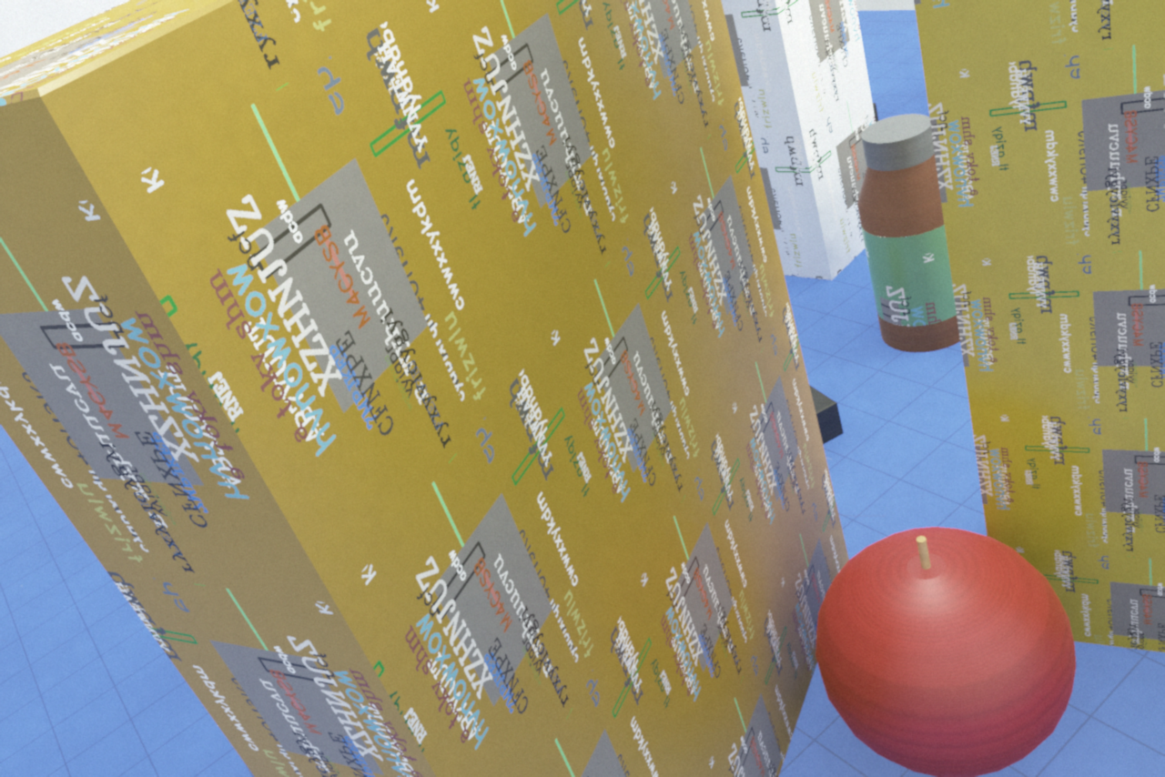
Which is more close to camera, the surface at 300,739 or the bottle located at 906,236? The surface at 300,739
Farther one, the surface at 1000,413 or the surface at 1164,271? The surface at 1000,413
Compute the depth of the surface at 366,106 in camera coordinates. 6.5 in
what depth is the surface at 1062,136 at 9.6 in
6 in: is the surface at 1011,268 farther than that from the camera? Yes
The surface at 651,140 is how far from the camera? 9.8 in
